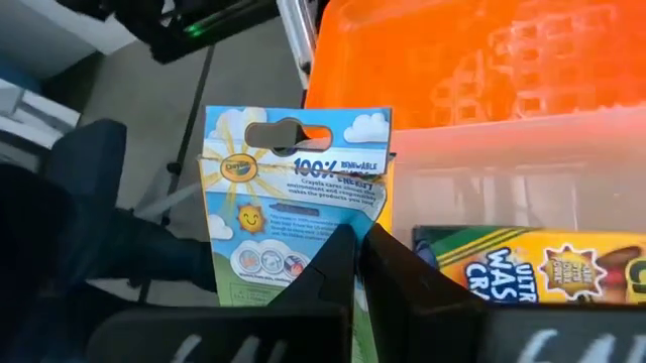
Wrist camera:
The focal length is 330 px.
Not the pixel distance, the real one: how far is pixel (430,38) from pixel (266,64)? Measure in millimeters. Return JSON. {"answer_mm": 1594}
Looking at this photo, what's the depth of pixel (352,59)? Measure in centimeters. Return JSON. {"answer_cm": 26.9}
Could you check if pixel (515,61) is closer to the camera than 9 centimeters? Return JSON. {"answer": false}
